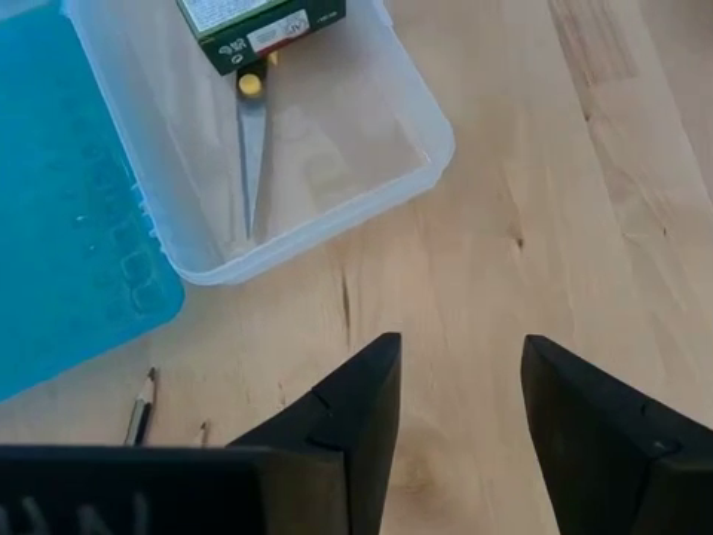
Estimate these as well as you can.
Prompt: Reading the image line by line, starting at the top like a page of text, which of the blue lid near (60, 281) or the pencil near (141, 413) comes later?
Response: The pencil.

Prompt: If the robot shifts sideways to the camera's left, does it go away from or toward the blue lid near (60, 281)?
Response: Toward.

